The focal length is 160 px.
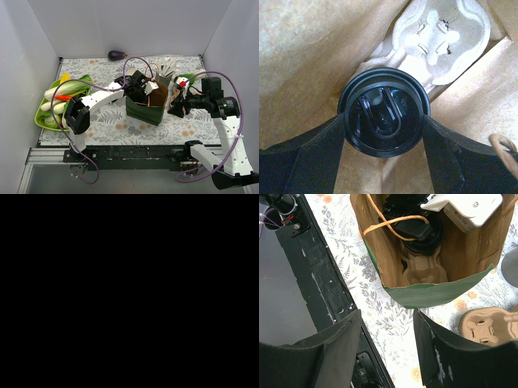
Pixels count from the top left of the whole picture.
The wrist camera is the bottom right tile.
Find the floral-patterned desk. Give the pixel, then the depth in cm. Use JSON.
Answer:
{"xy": [388, 319], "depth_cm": 41.9}

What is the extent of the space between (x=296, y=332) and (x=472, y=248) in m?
0.479

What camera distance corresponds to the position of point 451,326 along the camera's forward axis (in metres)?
0.395

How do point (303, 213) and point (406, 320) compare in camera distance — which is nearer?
point (406, 320)

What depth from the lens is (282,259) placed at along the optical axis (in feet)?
1.604

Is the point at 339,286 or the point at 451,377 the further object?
the point at 339,286

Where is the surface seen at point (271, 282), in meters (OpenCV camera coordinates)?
(-0.360, -0.030, 0.483)

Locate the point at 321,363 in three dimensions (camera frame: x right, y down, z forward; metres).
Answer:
(-0.027, 0.028, 0.063)

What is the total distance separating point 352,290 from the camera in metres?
0.443

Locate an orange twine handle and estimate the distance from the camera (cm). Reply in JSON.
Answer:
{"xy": [391, 221], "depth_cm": 20.0}

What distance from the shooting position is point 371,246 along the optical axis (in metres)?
0.201

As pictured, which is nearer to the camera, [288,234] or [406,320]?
[406,320]

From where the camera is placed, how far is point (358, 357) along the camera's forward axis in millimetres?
414

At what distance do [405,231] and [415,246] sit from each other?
10.6 cm

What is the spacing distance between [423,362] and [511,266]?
0.386 meters

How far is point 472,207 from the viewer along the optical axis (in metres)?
0.153

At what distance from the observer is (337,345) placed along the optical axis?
81mm

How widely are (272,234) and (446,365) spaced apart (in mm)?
634

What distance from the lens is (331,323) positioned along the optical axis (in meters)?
0.438
